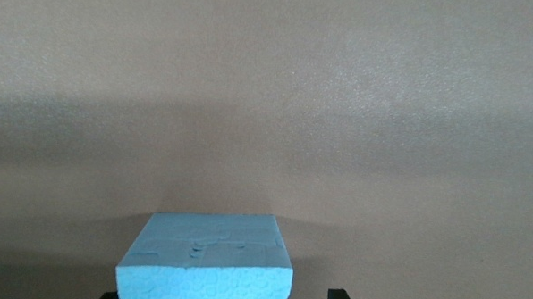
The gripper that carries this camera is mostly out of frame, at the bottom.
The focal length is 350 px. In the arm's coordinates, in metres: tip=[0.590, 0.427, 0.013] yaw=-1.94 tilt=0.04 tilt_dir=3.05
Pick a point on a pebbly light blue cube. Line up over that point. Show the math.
Pebbly light blue cube: pixel (206, 278)
Spot straight below the gripper: (226, 296)
Gap right in the image ≈ -0.004 m
Gap up in the image ≈ 0.030 m
Image right, in the arm's axes = (cos(yaw), sin(yaw)) = (cos(-1.94), sin(-1.94)) = (-0.361, -0.933)
Image up, in the arm's axes = (-sin(yaw), cos(yaw)) = (0.933, -0.361)
Move = gap right × image right + gap up × image up = -0.004 × (-0.361, -0.933) + 0.030 × (0.933, -0.361) = (0.029, -0.007) m
Target = tip + move = (0.590, 0.427) + (0.029, -0.007) = (0.619, 0.420) m
Distance to move = √(0.029² + (-0.007)²) = 0.030 m
Lined up already (within 0.02 m)? 0.030 ≥ 0.02, so no
